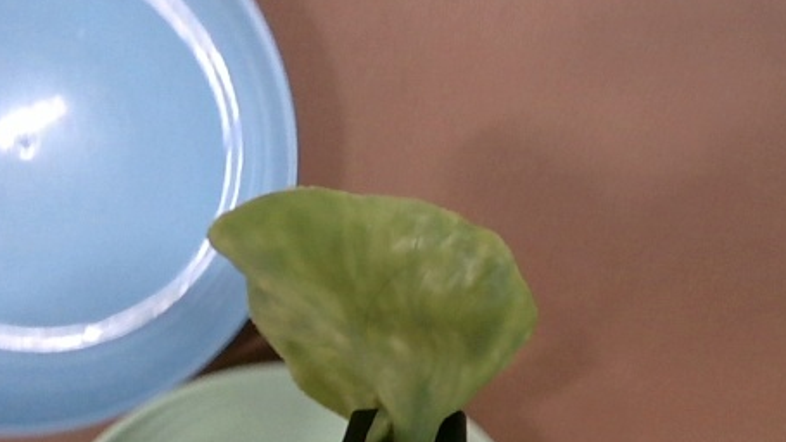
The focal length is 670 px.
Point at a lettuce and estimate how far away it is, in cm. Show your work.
Position in the image: (377, 309)
Opposite edges: (329, 406), (534, 322)
Span in pixels = sqrt((534 - 329)^2 + (406 - 322)^2) = 222 px
Physical span ≈ 4.9 cm
Depth = focal length * physical span / span in pixels = 670 * 4.9 / 222 = 14.8 cm
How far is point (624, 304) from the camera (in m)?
0.27
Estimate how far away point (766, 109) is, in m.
0.26
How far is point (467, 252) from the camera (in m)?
0.14
